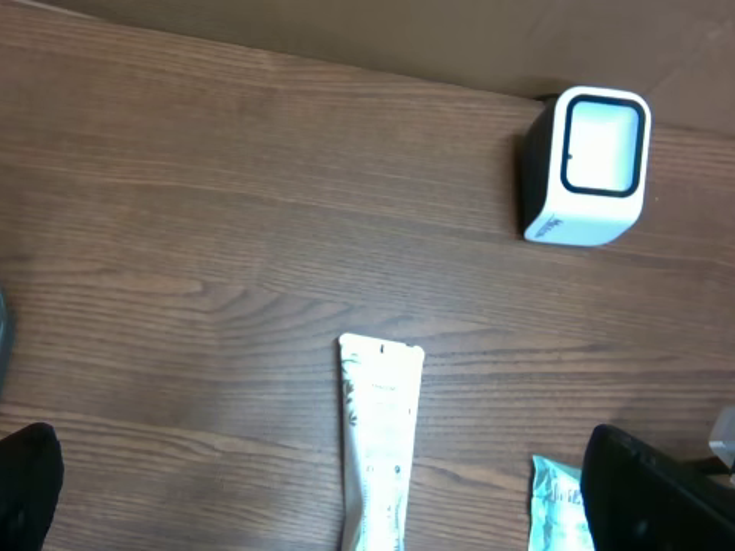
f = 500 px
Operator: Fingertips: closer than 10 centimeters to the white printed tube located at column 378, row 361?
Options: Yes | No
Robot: No
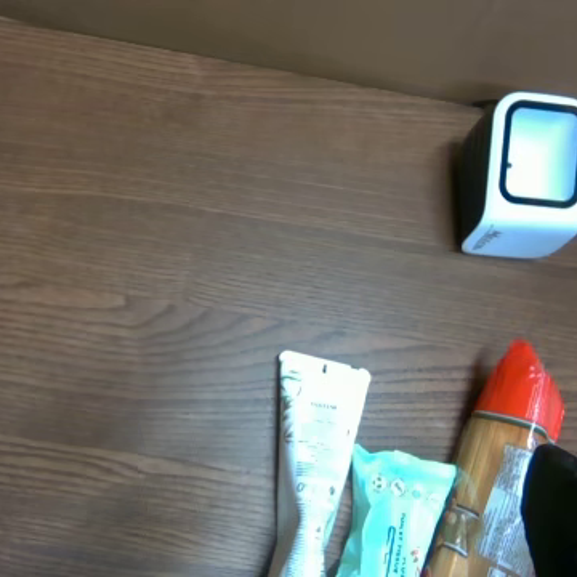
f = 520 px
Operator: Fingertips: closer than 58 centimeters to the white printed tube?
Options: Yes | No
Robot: Yes
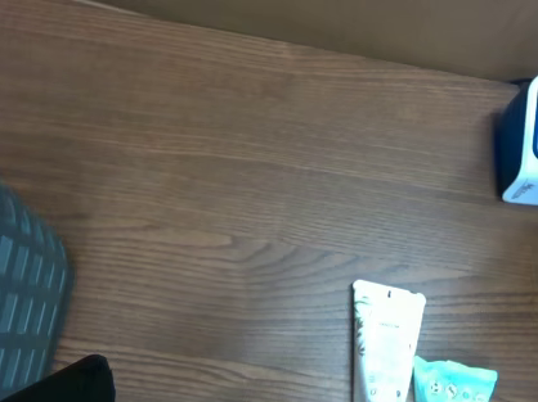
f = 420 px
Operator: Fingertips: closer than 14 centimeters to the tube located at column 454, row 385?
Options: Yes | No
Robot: No
